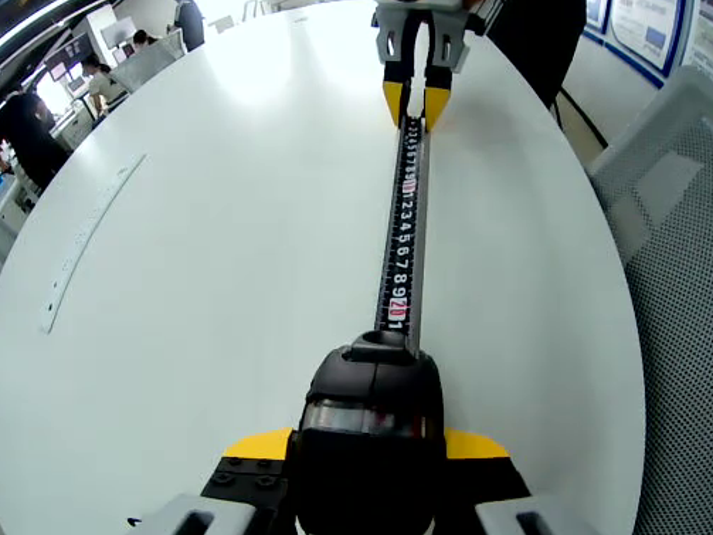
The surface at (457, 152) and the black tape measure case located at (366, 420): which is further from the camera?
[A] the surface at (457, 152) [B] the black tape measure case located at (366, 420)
A
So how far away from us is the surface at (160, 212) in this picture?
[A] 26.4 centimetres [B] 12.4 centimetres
A
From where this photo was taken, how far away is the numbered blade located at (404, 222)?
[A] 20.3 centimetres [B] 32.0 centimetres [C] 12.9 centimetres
A
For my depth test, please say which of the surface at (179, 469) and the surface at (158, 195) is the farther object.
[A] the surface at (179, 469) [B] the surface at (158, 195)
B
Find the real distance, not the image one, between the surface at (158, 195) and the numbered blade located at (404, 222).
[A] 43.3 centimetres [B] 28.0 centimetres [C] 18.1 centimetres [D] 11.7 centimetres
B
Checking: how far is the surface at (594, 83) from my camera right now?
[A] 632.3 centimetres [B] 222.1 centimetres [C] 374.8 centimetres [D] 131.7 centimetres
D
